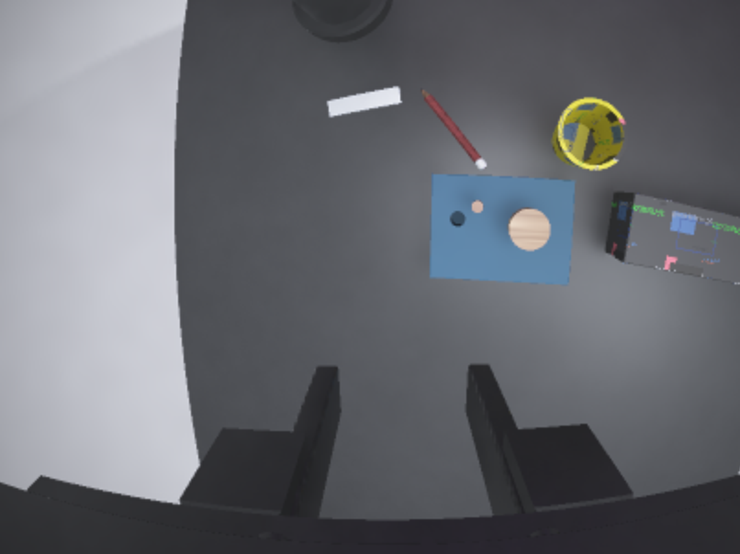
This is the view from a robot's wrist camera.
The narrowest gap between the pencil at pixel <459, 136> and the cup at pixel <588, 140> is 57 mm.
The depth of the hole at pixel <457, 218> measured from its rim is 23 mm.
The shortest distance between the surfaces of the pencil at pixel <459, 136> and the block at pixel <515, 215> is 5 mm.
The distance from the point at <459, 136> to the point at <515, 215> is 85 mm.
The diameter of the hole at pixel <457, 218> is 12 mm.
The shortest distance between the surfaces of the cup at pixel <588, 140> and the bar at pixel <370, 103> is 129 mm.
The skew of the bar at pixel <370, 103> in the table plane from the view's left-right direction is 9°.
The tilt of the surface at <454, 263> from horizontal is 0°.
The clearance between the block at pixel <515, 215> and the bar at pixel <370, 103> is 68 mm.
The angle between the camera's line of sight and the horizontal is 72°.
